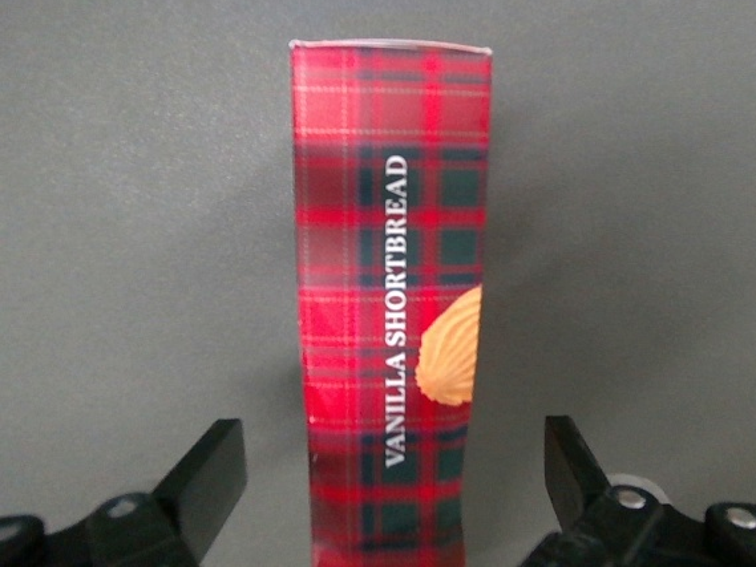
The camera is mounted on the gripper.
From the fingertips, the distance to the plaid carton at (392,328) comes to 6.4 cm.
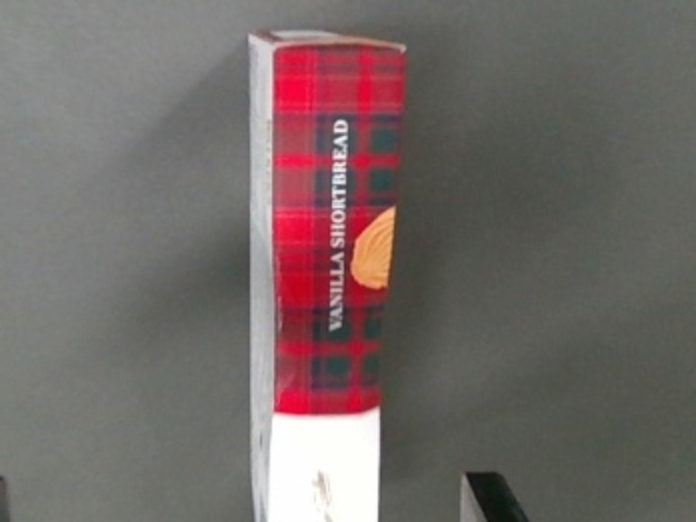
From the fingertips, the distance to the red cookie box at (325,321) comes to 9.7 cm.
